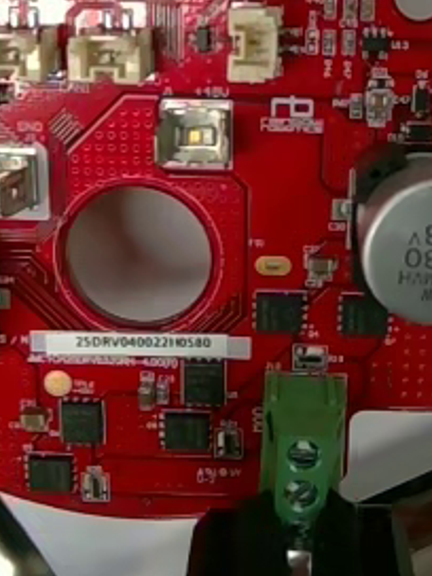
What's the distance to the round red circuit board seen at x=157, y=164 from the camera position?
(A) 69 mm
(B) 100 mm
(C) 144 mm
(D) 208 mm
B
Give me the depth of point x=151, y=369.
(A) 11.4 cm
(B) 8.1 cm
A
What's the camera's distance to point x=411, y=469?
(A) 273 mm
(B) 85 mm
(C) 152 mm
C
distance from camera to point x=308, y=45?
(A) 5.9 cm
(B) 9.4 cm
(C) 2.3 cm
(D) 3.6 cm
B
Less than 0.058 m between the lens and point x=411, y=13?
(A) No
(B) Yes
A
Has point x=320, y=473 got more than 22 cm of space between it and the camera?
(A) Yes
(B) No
B
